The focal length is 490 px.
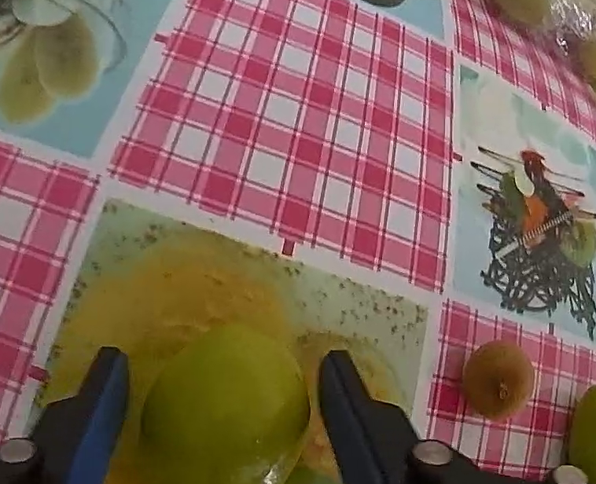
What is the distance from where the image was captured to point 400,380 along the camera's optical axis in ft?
0.491

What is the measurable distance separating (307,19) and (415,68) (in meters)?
0.052

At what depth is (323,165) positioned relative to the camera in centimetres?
16.5

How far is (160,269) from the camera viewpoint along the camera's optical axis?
0.133 meters

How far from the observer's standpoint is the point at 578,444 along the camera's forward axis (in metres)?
0.155

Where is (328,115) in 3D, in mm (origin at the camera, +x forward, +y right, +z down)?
(173, 12, -46)

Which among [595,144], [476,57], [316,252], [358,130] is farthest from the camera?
[595,144]

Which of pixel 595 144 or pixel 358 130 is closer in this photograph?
pixel 358 130

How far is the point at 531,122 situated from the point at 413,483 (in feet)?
0.662

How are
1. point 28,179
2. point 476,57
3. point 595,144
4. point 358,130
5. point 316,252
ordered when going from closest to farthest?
point 28,179, point 316,252, point 358,130, point 476,57, point 595,144

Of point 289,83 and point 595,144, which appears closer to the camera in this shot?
point 289,83

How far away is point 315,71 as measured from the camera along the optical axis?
0.586ft

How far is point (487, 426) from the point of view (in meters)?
0.157

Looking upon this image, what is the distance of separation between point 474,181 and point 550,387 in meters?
0.091

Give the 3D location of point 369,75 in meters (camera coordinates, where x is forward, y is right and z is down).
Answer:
(0.188, 0.030, -0.067)

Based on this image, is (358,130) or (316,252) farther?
(358,130)

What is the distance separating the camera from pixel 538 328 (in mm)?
179

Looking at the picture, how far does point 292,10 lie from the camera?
186 millimetres

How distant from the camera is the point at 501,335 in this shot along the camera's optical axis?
0.171 m

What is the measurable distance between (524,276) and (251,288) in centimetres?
11.7

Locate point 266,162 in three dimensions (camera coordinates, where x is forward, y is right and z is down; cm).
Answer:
(15.7, -1.0, -2.6)

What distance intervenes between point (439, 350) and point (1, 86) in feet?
0.568

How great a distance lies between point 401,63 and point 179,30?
95 mm
